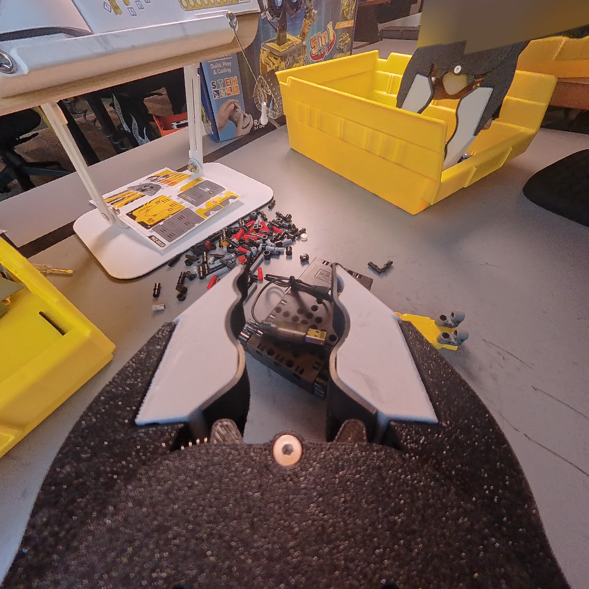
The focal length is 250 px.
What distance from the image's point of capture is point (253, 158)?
42.3 centimetres

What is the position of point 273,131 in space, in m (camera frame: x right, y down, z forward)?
(-0.042, -0.326, 0.494)

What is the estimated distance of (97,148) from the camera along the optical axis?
2.047 metres

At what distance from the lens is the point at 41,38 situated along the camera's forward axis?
0.483 feet

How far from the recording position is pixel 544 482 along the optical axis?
142 millimetres

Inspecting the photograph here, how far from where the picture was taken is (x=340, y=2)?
0.429 meters

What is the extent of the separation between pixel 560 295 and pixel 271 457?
0.979 feet

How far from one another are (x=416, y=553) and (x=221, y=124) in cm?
56.3

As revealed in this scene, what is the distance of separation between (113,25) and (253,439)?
1.004ft

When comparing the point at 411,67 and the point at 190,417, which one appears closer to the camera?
the point at 190,417

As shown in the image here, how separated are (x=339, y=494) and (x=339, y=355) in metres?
0.039

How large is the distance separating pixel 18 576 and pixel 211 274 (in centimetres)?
22.7

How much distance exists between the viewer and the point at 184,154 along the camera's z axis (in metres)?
0.447

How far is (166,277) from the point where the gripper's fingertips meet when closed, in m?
0.170

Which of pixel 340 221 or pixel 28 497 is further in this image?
pixel 340 221

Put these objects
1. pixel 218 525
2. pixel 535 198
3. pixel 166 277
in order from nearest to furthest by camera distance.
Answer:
pixel 218 525 → pixel 166 277 → pixel 535 198

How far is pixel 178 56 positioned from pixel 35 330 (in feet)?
0.895

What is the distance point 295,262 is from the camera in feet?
0.866

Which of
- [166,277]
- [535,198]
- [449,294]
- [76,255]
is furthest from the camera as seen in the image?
[535,198]

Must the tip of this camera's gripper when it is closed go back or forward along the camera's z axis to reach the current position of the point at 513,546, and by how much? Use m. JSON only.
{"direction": "back", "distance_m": 0.110}

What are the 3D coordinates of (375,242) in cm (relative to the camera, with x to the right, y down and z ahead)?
(9.1, -5.8, 27.8)

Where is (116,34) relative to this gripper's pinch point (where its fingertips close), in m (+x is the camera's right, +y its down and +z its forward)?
(-0.122, -0.164, 0.017)

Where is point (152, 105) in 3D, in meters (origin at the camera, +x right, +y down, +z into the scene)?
(-1.265, -1.686, 2.203)

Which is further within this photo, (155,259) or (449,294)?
(155,259)

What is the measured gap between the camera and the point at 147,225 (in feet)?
0.967

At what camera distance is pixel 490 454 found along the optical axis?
0.055 meters

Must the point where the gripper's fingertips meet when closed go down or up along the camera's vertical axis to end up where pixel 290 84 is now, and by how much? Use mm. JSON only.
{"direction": "up", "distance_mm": 280}
